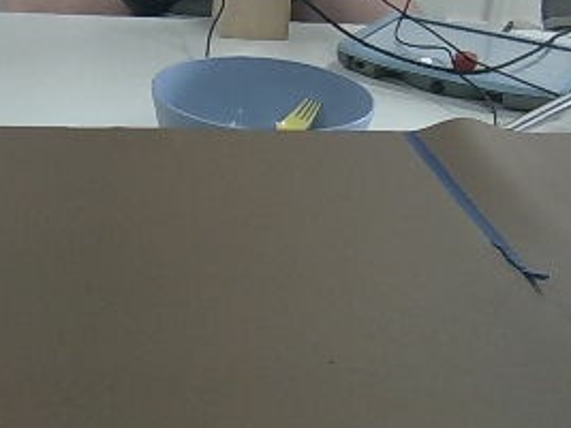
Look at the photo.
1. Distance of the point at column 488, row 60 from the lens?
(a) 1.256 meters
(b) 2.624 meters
(a)
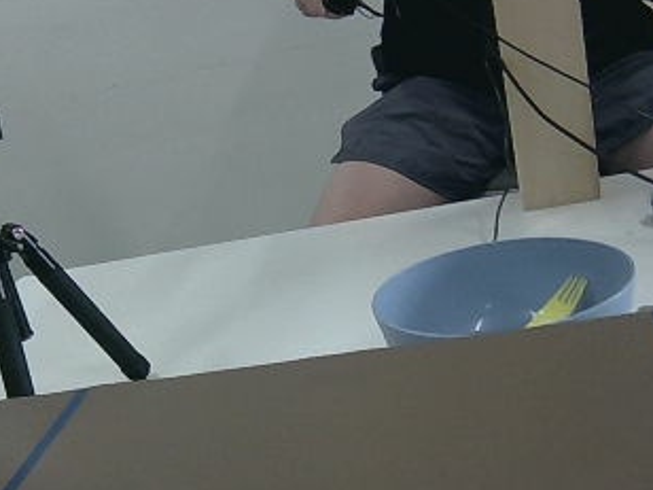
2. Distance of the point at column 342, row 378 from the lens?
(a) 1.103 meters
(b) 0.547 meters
(b)
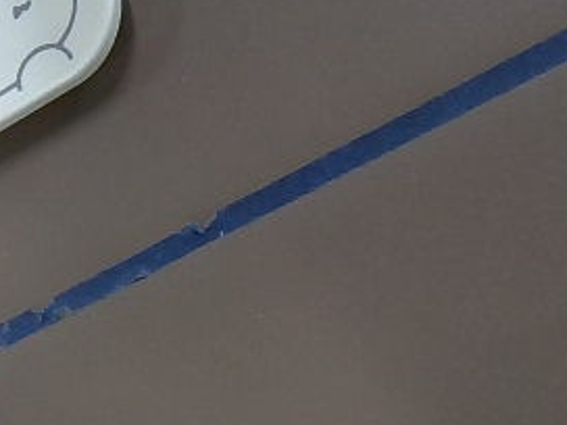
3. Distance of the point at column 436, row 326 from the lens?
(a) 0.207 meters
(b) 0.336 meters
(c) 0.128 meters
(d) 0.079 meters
(b)
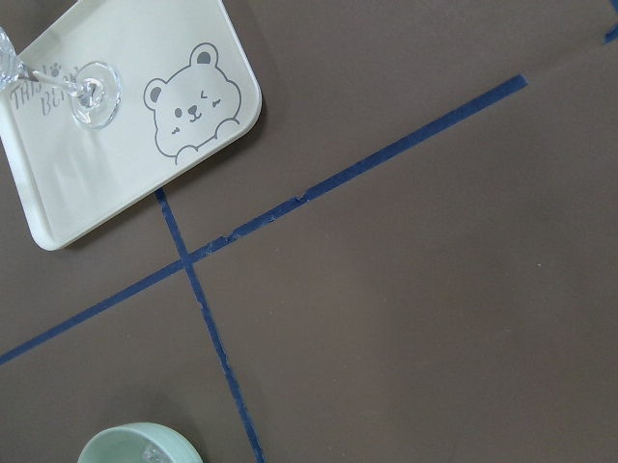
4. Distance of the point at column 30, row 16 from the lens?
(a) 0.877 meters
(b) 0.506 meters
(b)
